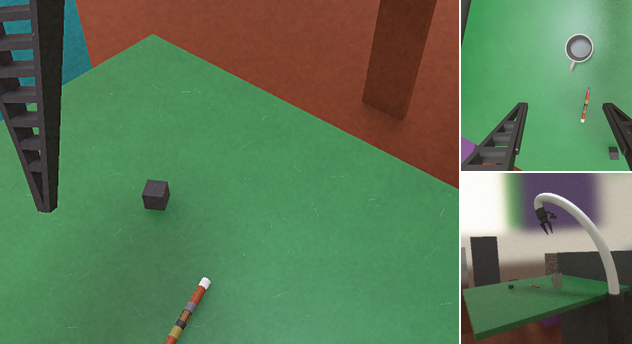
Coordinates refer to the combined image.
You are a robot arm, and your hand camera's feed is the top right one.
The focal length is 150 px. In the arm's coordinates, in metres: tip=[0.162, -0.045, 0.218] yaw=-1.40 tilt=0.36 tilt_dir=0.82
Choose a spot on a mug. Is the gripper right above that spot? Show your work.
Mug: at (578, 49)
Spot straight below the gripper: (581, 61)
Error right in the image ≈ -0.012 m
Error up in the image ≈ 0.024 m
Image right, in the arm's axes = (cos(yaw), sin(yaw)) = (cos(-1.40), sin(-1.40)) = (0.170, -0.985)
Image up, in the arm's axes = (-sin(yaw), cos(yaw)) = (0.985, 0.170)
Move = error right × image right + error up × image up = -0.012 × (0.170, -0.985) + 0.024 × (0.985, 0.170) = (0.022, 0.016) m
New position = tip + move = (0.162, -0.045) + (0.022, 0.016) = (0.184, -0.029) m
Distance to move = √(0.022² + 0.016²) = 0.027 m
Lined up (within 0.02 m)? 0.027 ≥ 0.02, so no
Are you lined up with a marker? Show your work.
Marker: at (585, 105)
Spot straight below the gripper: (581, 61)
Error right in the image ≈ 0.019 m
Error up in the image ≈ -0.154 m
Image right, in the arm's axes = (cos(yaw), sin(yaw)) = (cos(-1.40), sin(-1.40)) = (0.170, -0.985)
Image up, in the arm's axes = (-sin(yaw), cos(yaw)) = (0.985, 0.170)
Move = error right × image right + error up × image up = 0.019 × (0.170, -0.985) + (-0.154) × (0.985, 0.170) = (-0.148, -0.045) m
New position = tip + move = (0.162, -0.045) + (-0.148, -0.045) = (0.014, -0.090) m
Distance to move = √((-0.148)² + (-0.045)²) = 0.155 m
Lined up (within 0.02 m)? 0.155 ≥ 0.02, so no
